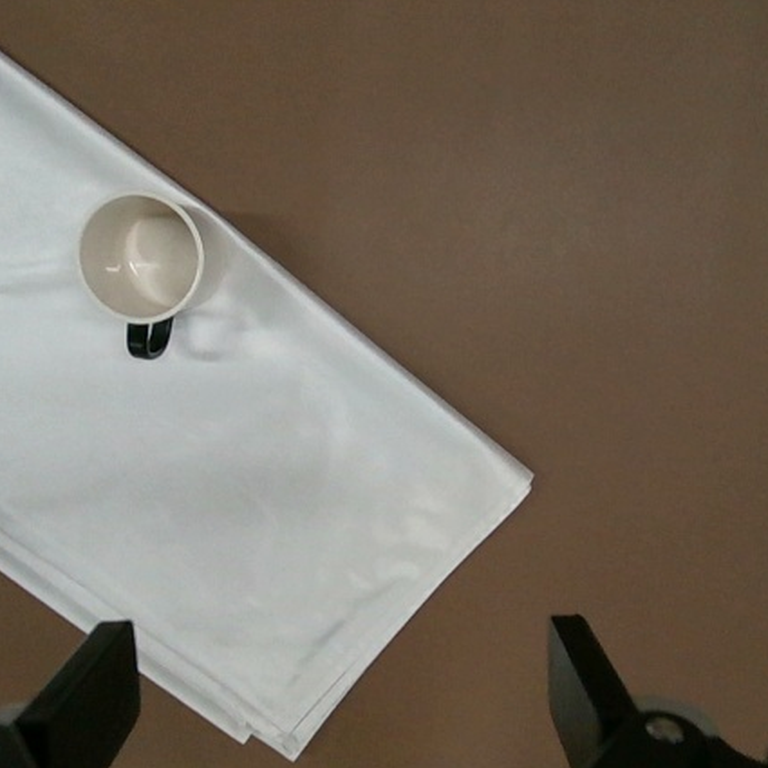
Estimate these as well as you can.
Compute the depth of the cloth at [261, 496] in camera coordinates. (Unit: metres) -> I'd say 0.606 metres.
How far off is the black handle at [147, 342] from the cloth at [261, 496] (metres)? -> 0.161 metres
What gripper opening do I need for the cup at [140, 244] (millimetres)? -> Somewhere near 97 millimetres.
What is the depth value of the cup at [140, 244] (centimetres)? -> Around 58.3 centimetres.
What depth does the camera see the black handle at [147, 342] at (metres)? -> Roughly 0.575 metres from the viewpoint.
